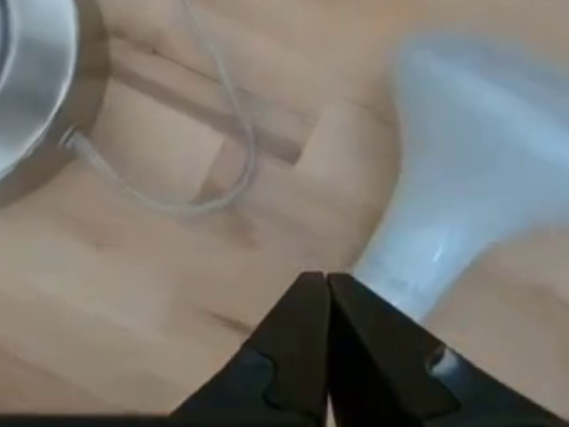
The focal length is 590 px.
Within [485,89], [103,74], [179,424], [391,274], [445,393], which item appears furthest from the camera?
[103,74]

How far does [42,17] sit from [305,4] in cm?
10.5

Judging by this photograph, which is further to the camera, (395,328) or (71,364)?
(71,364)

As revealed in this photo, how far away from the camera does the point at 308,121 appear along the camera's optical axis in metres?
0.241

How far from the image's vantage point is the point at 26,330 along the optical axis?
0.238m

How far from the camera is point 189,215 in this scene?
0.240 meters

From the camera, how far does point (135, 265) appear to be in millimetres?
239

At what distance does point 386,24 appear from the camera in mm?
243

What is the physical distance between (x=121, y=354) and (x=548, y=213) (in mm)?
170

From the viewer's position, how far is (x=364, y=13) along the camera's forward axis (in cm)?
24.3

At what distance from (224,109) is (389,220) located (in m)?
0.085

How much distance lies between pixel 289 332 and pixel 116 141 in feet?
0.602

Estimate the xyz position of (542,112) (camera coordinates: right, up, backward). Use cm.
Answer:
(7.0, 2.7, -15.6)

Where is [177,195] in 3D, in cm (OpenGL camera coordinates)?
(-4.5, 0.8, -24.0)

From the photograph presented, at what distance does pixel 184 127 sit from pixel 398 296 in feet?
0.362

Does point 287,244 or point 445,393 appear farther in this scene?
point 287,244

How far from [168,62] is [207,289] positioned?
9.7cm

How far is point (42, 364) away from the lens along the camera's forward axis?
0.238 metres

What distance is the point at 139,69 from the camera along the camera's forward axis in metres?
0.241

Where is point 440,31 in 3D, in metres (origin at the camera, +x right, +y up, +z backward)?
(0.066, 0.077, -0.243)

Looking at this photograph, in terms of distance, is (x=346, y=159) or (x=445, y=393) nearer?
(x=445, y=393)

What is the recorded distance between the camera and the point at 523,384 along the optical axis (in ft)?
0.787

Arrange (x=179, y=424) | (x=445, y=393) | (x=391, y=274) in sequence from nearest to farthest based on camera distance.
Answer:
1. (x=179, y=424)
2. (x=445, y=393)
3. (x=391, y=274)
